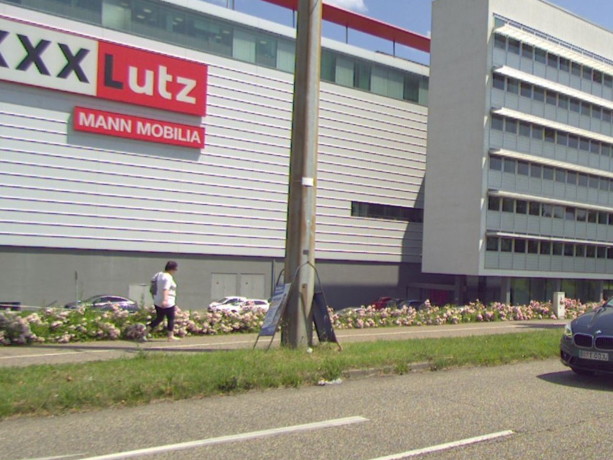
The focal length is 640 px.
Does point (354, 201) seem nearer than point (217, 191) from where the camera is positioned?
No

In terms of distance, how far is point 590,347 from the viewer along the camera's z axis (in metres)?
8.60

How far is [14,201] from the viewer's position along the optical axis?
51.9 meters

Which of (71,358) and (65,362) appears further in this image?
(71,358)

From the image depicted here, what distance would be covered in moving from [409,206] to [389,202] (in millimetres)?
2671

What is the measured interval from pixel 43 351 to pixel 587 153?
59873 mm

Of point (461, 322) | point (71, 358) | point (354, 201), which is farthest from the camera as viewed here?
point (354, 201)

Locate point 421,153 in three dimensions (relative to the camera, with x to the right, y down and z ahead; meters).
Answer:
(12.97, -8.24, 71.78)

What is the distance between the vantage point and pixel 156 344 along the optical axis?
11924 millimetres

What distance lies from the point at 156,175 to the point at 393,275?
87.8ft

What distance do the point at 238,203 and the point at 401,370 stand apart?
170 feet

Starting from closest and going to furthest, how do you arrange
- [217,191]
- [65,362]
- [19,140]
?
1. [65,362]
2. [19,140]
3. [217,191]

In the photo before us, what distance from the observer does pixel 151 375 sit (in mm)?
8118

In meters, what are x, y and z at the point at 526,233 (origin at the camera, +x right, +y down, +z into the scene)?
(19.13, 0.22, 54.14)

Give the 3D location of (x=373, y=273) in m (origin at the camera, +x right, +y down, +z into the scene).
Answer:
(7.25, 4.41, 68.40)

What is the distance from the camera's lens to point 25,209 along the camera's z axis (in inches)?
2054

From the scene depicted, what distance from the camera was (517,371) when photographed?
9428 mm

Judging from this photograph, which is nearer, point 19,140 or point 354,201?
point 19,140

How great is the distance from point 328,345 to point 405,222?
60902mm

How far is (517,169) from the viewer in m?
55.7

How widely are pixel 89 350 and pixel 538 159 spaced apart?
171ft

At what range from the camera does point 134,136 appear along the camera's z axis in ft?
183

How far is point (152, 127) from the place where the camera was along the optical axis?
5662cm
